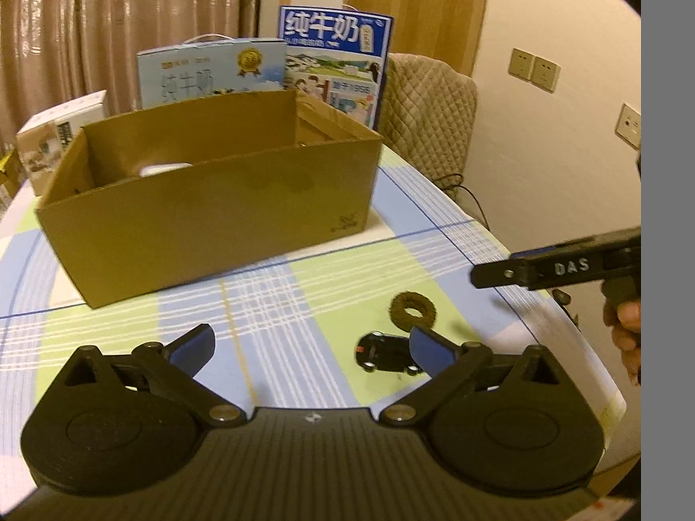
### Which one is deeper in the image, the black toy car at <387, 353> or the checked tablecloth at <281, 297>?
My answer is the checked tablecloth.

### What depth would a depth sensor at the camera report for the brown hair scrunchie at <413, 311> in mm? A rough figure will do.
It's about 287 millimeters away.

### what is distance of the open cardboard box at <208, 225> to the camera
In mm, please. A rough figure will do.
I'd estimate 255 millimeters.

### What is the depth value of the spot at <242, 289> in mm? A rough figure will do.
The spot at <242, 289> sits about 291 millimeters away.

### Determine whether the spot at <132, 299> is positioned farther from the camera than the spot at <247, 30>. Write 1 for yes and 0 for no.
0

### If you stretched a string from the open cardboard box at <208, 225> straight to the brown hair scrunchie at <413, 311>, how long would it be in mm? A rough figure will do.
Just about 213 millimeters.

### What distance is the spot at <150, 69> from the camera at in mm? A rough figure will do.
Around 371 millimeters.

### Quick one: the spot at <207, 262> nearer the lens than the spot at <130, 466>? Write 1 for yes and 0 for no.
0

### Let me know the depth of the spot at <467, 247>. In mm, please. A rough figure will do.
Depth: 375 millimeters.

